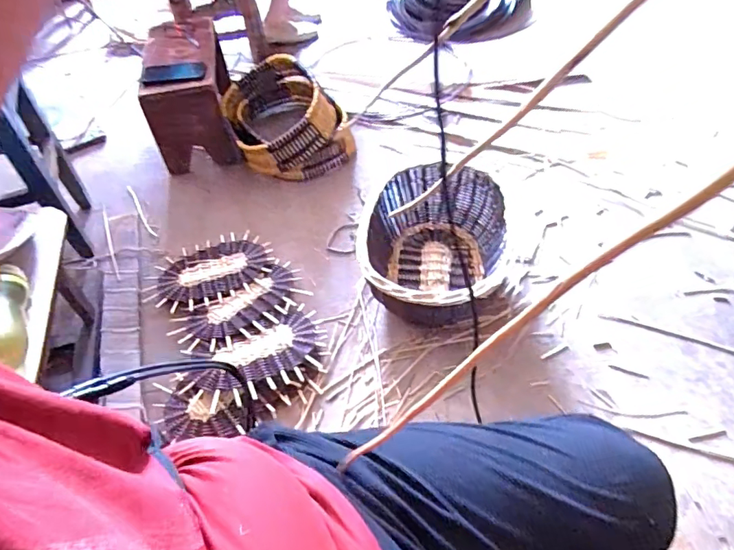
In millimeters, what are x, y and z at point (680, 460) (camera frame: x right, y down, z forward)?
(545, 324, 879)

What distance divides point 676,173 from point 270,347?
46.36 inches

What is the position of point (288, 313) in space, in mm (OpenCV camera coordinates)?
(-172, 84, 1068)

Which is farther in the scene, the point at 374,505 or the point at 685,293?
the point at 685,293

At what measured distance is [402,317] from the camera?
1.070 m

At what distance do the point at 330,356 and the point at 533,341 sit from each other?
422 mm

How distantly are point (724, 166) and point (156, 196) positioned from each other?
1609 millimetres

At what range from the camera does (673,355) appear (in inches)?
39.98

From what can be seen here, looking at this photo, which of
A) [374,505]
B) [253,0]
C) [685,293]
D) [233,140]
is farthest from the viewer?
[253,0]

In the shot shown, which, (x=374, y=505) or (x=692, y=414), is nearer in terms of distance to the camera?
(x=374, y=505)

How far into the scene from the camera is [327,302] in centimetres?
110.2

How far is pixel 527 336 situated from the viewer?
104.0 cm

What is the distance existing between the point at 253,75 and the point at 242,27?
414 mm

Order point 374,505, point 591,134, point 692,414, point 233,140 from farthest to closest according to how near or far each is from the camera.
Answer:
1. point 591,134
2. point 233,140
3. point 692,414
4. point 374,505

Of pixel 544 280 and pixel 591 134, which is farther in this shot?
pixel 591 134

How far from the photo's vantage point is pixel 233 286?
1131 mm

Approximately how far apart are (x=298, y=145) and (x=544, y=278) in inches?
27.53

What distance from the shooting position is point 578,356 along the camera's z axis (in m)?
1.022

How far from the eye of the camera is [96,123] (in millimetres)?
1740

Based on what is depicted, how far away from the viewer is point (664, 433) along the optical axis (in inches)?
36.01

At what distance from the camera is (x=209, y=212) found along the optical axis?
1.365 m

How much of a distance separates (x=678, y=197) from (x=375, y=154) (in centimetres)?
81.8

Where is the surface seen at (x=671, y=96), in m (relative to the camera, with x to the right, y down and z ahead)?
(0.961, -0.565, 1.592)
